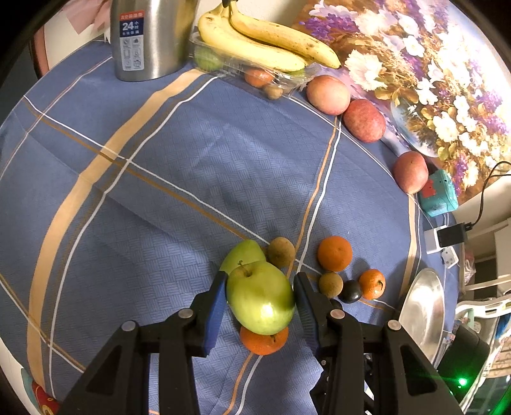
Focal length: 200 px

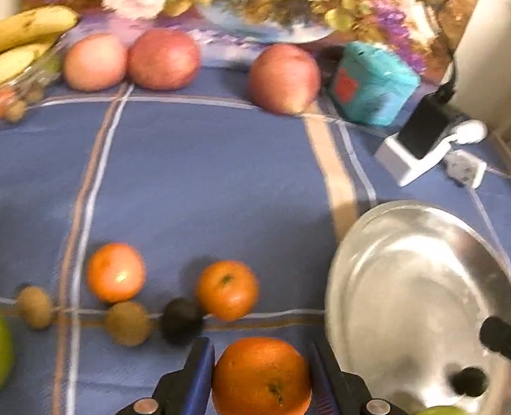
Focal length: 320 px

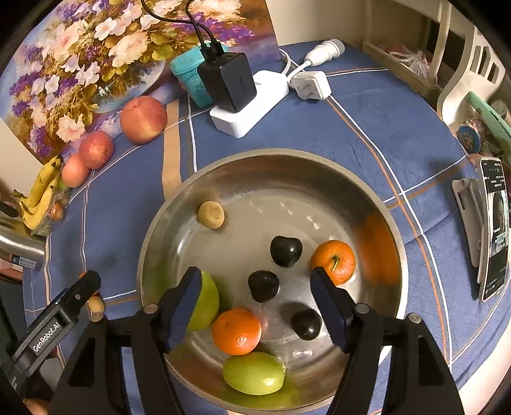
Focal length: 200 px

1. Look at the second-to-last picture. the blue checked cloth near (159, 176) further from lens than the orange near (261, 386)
Yep.
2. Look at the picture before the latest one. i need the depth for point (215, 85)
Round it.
About 35 cm.
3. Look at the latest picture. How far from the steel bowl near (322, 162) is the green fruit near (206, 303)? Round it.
About 15 cm.
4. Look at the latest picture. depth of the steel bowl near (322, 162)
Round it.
About 16 cm.
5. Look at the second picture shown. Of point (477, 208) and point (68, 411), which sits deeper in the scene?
Point (477, 208).
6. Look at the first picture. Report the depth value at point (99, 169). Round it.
About 14 cm.
